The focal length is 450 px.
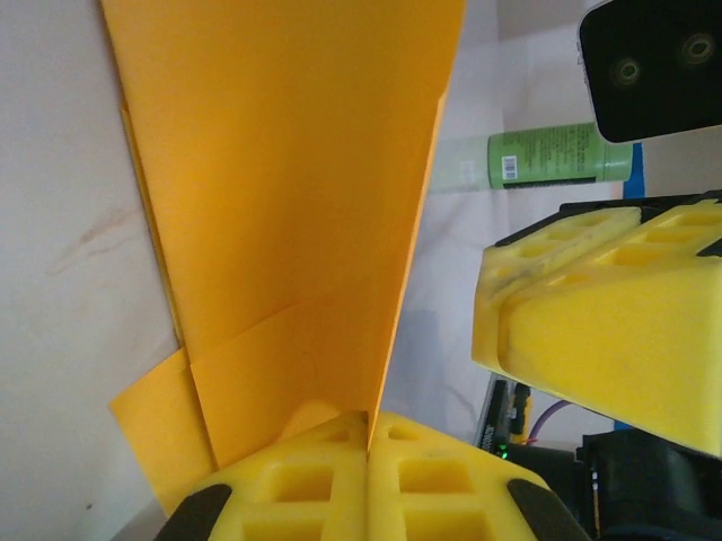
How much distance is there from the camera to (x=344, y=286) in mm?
86

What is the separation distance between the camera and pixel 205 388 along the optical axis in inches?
3.13

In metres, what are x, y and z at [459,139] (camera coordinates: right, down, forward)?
(0.064, -0.085, 0.287)

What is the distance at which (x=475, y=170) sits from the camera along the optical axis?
33.5cm

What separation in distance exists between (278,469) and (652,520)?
0.302 meters

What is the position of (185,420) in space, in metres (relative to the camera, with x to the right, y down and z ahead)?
(-0.031, 0.026, 0.077)

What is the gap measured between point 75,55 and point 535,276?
90mm

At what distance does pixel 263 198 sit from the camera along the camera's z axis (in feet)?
0.262

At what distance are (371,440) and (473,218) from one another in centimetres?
26.9

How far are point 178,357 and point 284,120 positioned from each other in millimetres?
45

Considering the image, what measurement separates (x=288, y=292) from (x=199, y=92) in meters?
0.038

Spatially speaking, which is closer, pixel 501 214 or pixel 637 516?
pixel 637 516

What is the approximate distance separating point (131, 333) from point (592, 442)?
351 millimetres

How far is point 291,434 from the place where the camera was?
95 millimetres

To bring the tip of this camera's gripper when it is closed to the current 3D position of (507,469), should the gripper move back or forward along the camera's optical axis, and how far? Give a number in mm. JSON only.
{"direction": "back", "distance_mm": 27}

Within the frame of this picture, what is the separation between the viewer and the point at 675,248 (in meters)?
0.085

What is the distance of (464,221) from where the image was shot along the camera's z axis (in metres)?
0.297

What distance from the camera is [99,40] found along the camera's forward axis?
0.064m

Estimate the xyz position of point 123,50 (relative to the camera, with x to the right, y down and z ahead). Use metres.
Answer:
(-0.035, -0.032, 0.064)

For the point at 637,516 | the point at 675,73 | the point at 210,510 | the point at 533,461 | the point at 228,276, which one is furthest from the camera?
the point at 533,461

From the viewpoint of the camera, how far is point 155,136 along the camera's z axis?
0.068 meters

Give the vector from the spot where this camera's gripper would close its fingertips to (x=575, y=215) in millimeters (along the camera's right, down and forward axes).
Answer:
(63, -51, 39)

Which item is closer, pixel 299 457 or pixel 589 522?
pixel 299 457

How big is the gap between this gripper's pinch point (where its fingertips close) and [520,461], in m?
0.291

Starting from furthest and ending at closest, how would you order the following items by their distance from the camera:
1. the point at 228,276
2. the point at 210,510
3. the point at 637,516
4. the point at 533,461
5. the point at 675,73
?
the point at 533,461 → the point at 637,516 → the point at 675,73 → the point at 228,276 → the point at 210,510

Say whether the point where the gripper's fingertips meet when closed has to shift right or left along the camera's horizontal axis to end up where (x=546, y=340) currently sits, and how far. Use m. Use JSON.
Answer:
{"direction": "right", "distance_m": 0.032}

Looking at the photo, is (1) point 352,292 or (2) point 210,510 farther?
(1) point 352,292
